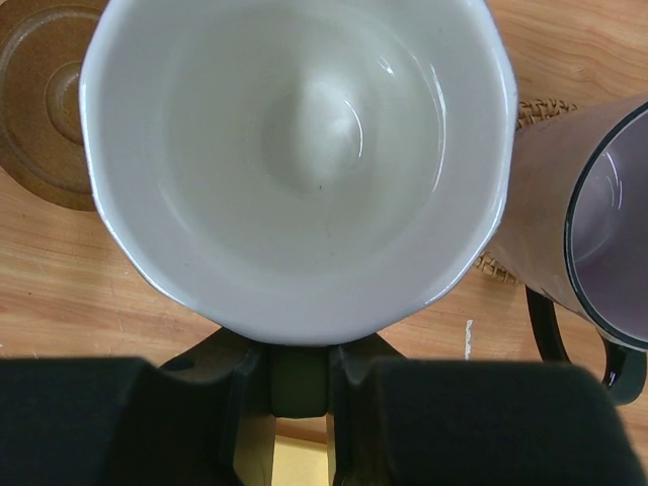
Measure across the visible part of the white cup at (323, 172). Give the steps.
Real span ≈ 7.9 cm
Endpoints: (90, 172), (507, 172)
Span in pixels = 507 - 90 = 417 px
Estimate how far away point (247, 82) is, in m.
0.098
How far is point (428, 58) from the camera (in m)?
0.085
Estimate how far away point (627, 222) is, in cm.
19.7
